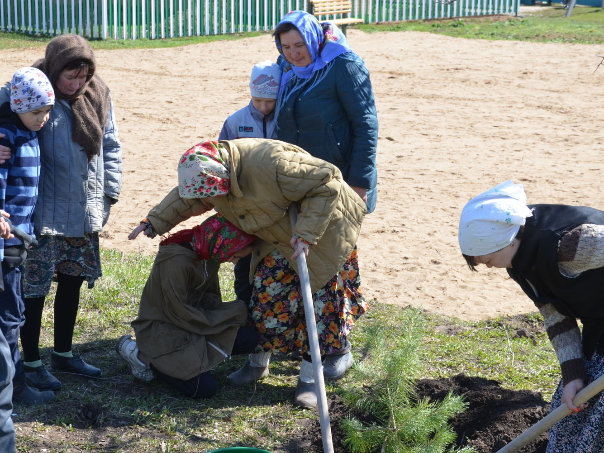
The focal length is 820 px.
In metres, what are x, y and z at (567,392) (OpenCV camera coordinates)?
(0.98, 0.61, 3.05)

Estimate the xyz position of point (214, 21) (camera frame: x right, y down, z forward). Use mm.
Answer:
(-2138, -5023, 19966)

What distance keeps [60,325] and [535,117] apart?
8893mm

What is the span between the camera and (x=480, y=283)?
6.01 m

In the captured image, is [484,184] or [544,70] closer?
[484,184]

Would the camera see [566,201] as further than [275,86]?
Yes

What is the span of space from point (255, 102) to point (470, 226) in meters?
1.98

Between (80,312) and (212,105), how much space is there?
7.15m

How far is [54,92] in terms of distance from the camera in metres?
3.82

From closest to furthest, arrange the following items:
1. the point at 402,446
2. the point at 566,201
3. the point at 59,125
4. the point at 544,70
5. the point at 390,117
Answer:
the point at 402,446 < the point at 59,125 < the point at 566,201 < the point at 390,117 < the point at 544,70

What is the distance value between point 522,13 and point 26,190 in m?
27.2

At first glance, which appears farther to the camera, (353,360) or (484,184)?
(484,184)

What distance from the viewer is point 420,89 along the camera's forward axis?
13465mm

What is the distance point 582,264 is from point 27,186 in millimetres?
2378

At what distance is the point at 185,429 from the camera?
3829mm

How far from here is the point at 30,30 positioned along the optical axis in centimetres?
1980

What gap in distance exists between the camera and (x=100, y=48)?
1705 centimetres

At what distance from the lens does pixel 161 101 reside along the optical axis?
12166 mm

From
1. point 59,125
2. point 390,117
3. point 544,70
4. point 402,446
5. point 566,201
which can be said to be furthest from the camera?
point 544,70

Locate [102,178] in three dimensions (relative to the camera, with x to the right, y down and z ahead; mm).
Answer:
(-1009, -244, 4091)

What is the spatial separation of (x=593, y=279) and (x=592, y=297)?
7 cm

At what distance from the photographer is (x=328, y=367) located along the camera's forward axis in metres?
4.30

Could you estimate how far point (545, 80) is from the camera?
14.2 m
